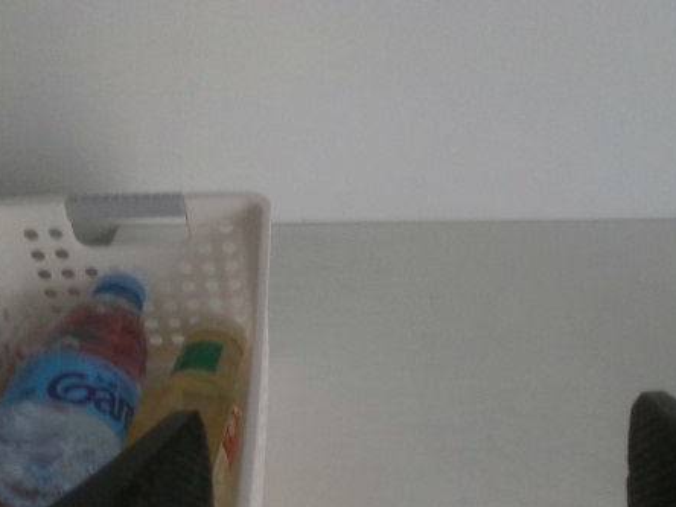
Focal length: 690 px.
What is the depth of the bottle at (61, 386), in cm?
35.3
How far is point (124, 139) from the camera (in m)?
0.607
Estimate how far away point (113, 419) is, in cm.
34.7
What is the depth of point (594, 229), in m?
0.686
